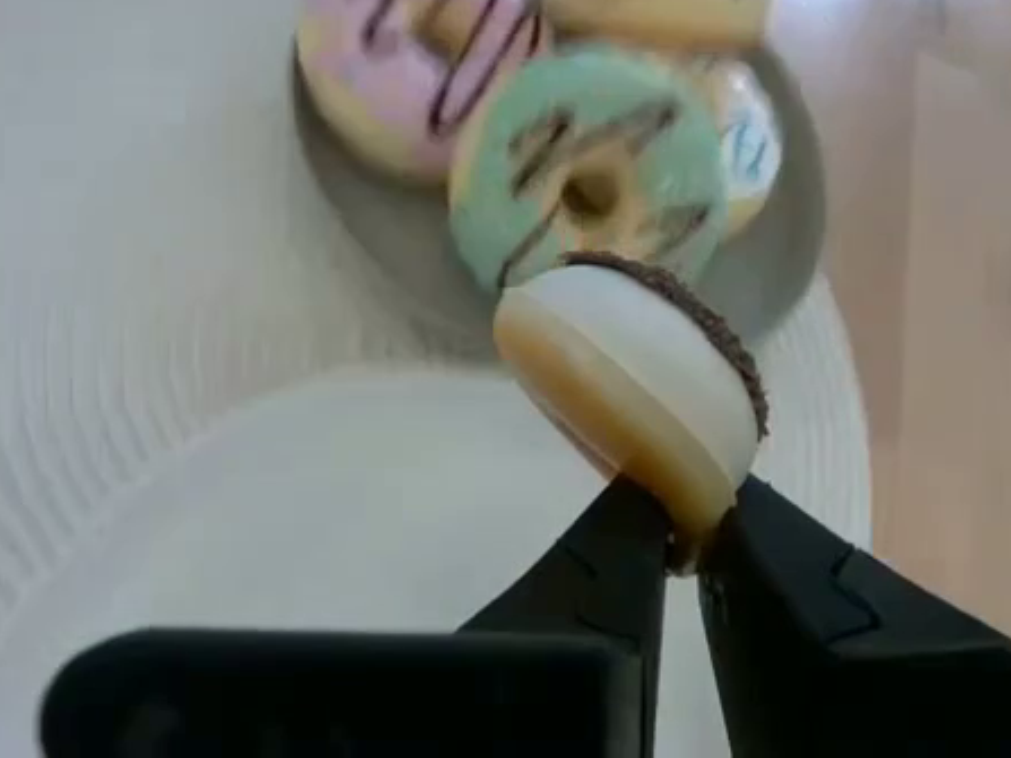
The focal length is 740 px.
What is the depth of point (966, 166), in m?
0.37
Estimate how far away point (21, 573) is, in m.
0.17
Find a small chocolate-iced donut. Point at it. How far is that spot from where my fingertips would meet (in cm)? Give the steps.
Where the fingertips would meet: at (658, 487), depth ≈ 11.0 cm
Small chocolate-iced donut: at (629, 374), depth ≈ 9.3 cm
Ahead = object depth - fingertip depth = 9.3 - 11.0 = -1.7 cm
Right of the fingertips ≈ -0.5 cm
Down from the fingertips ≈ -1.7 cm
Straight-line distance = √(ahead² + right² + down²) = √((-1.7)² + (-0.5)² + (-1.7)²) = 2.5 cm
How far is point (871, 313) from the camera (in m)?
0.30
